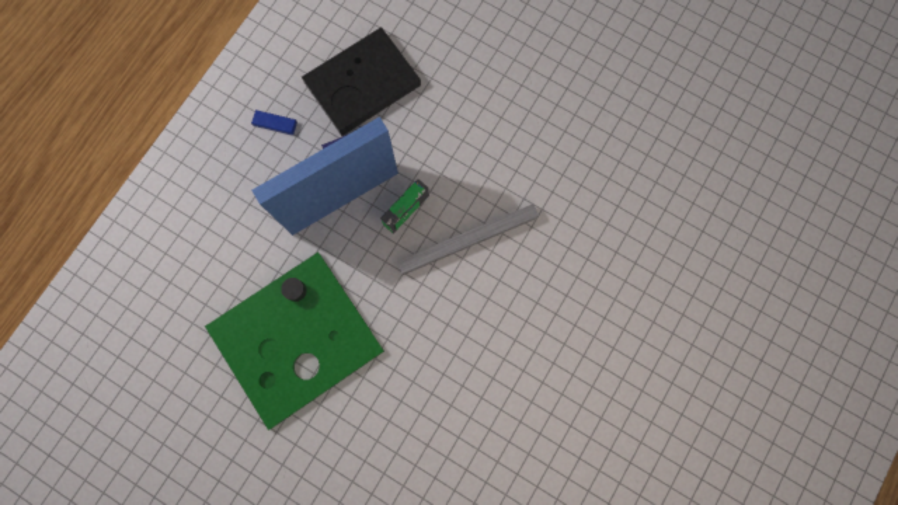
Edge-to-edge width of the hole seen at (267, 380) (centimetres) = 2.2
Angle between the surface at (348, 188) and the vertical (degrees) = 0
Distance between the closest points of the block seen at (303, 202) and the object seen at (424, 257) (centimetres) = 10.9
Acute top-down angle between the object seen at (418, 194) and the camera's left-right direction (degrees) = 48
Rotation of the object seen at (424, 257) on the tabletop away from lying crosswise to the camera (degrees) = 23
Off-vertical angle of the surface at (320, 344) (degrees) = 90
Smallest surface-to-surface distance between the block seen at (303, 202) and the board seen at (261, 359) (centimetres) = 4.1
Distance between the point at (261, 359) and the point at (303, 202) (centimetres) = 21.6
